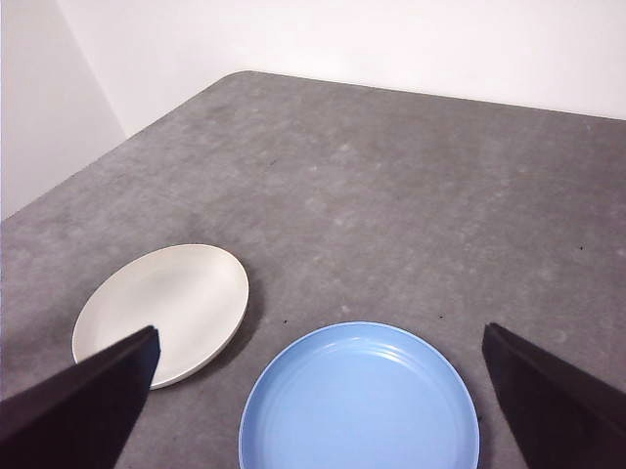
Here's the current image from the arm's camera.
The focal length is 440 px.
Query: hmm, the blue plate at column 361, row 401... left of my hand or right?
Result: right
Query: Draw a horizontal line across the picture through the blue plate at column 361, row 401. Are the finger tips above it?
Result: yes
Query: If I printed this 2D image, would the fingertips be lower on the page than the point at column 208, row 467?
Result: no
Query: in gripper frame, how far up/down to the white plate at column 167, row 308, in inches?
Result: 7.8 in down
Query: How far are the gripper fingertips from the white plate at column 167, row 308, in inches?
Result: about 17.3 in
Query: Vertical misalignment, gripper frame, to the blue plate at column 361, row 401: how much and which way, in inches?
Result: 8.5 in down
